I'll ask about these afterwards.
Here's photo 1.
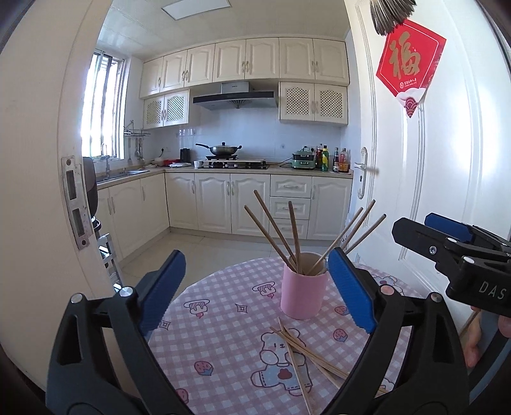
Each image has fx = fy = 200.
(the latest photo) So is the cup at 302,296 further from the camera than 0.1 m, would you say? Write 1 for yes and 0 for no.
1
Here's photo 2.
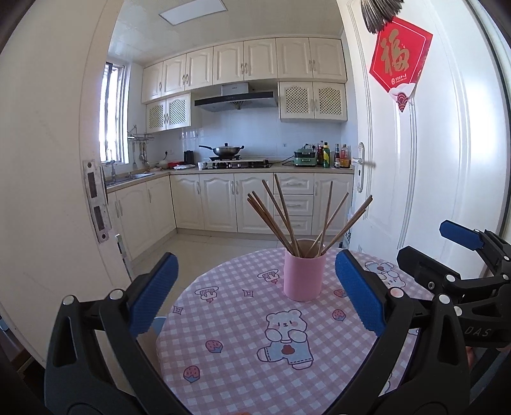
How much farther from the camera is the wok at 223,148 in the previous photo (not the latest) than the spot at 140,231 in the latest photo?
0.48 m.
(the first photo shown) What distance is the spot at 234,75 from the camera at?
1.83 m.
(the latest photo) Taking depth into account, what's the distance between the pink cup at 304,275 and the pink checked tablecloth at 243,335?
0.16 m.
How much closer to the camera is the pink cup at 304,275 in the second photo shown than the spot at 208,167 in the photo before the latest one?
1.76 m.
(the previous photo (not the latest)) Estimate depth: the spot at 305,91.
1.86 m.
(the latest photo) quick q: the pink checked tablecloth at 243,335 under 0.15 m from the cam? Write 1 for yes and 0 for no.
0
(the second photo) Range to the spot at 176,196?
2.18 m.
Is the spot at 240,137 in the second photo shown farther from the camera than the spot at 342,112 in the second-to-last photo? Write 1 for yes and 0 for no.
1
